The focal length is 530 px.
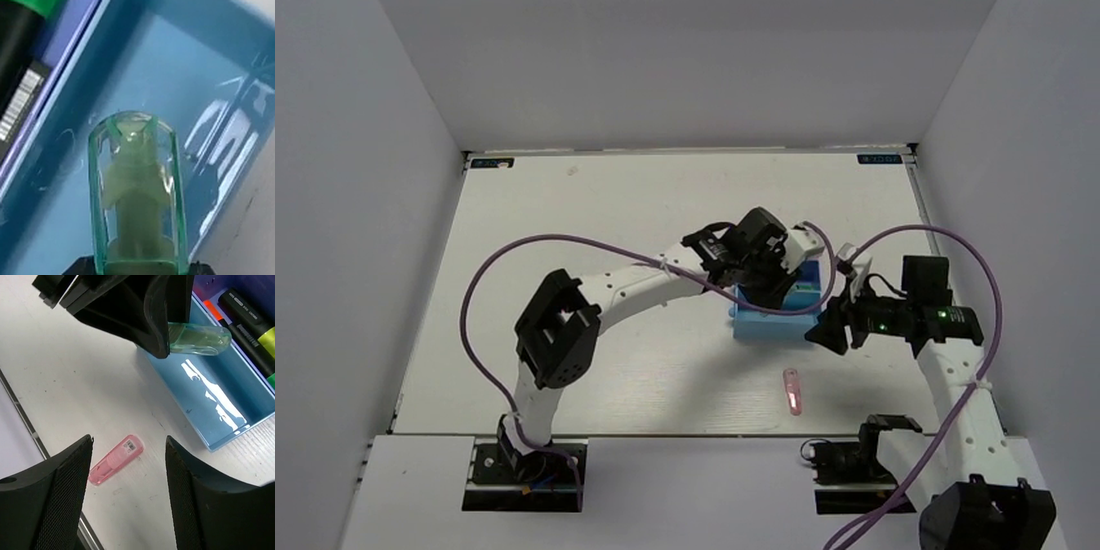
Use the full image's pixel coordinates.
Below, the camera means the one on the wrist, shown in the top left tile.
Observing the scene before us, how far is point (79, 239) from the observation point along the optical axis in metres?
0.252

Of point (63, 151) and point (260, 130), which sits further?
point (63, 151)

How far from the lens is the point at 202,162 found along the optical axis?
0.256 m

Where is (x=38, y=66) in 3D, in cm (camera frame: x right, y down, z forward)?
(-4.3, -3.0, 24.0)

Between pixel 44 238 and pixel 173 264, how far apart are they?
132 millimetres

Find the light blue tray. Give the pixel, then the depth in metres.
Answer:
(262, 53), 0.222 metres

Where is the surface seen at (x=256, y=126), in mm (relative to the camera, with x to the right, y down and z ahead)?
(46, -4, 205)

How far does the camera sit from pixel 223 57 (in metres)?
0.258

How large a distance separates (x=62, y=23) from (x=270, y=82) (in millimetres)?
98

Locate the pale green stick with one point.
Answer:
[136, 235]

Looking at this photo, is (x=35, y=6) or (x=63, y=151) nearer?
(x=35, y=6)

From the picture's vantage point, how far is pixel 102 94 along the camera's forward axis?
0.830ft

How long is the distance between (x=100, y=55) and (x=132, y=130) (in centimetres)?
13.3

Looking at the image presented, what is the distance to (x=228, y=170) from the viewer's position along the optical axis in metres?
0.215

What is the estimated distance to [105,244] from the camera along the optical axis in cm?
13.0

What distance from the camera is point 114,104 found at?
0.253 m

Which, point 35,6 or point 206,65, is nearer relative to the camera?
point 35,6

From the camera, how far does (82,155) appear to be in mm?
252

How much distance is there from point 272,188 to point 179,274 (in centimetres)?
14.3
